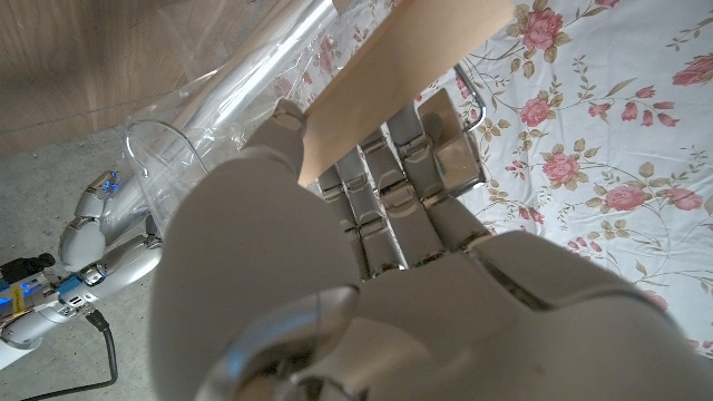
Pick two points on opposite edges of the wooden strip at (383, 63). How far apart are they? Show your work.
True size ≈ 3.0 cm
Edges: (366, 42), (412, 99)
Size in pixels = √((412 − 366)² + (99 − 42)²) = 73 px
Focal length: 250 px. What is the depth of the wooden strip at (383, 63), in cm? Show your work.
Depth = focal length × true size / size in pixels = 250 × 3.0 / 73 = 10.3 cm
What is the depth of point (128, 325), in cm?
76.5
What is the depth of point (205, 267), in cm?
5.0
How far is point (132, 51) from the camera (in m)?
0.393
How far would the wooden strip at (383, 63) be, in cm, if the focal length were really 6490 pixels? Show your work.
Depth = focal length × true size / size in pixels = 6490 × 3.0 / 73 = 266.7 cm
